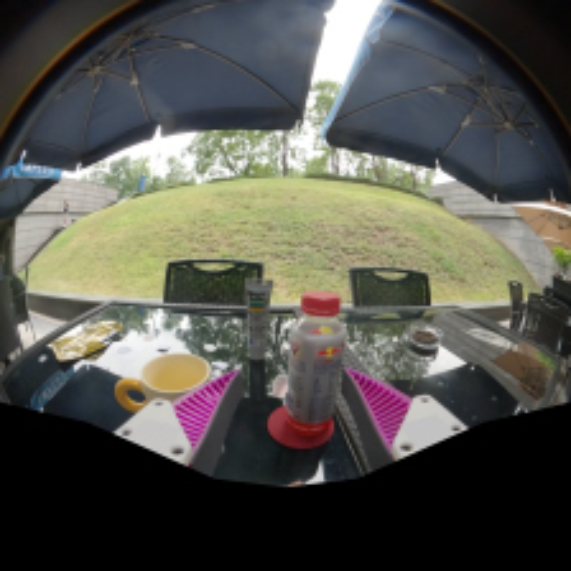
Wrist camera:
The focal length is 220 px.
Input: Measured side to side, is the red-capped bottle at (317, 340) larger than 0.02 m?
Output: yes
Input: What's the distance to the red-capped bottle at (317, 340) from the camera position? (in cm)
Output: 21.1
